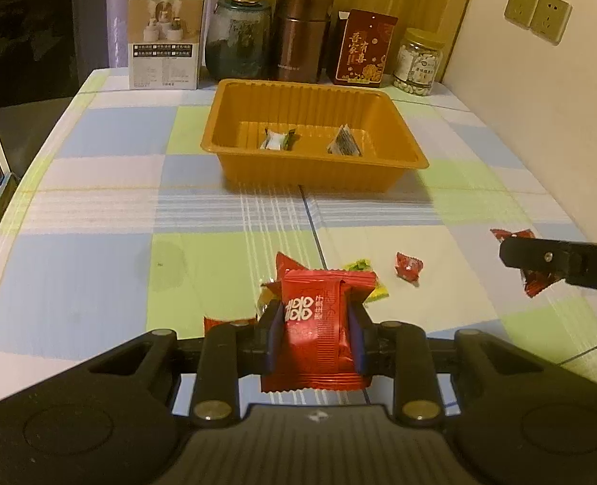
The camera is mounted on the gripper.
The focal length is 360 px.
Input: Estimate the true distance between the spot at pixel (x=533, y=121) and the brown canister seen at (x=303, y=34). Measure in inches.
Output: ~19.0 inches
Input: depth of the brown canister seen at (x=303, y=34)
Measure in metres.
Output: ~0.592 metres
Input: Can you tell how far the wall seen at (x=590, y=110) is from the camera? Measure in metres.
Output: ~0.424 metres
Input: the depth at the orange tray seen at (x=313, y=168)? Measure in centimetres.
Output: ~41.4 centimetres
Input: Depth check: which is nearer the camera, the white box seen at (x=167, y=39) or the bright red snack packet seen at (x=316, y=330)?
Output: the bright red snack packet
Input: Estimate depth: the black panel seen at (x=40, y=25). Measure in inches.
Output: ~21.6 inches
